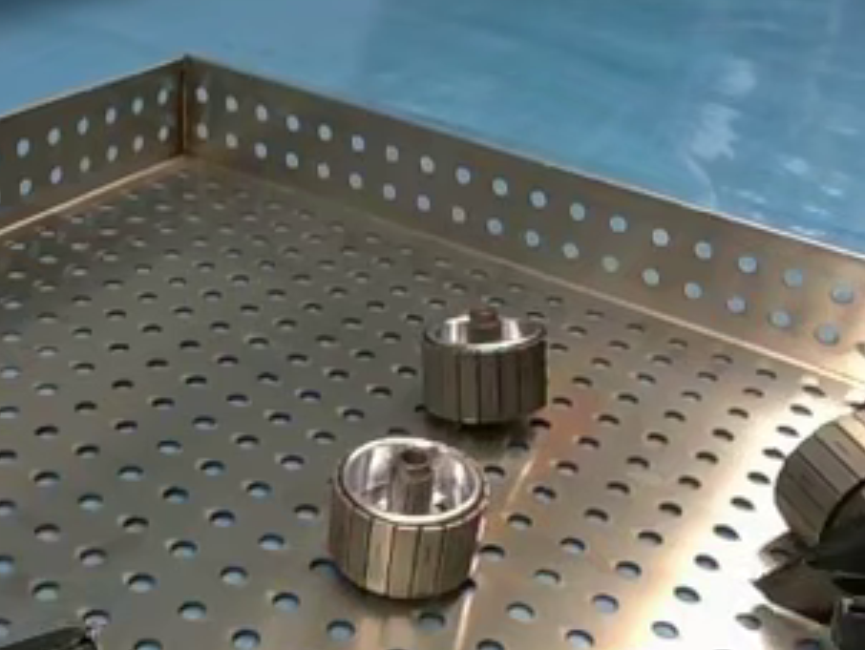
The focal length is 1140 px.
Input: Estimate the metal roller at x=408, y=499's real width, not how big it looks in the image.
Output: 1.3 inches
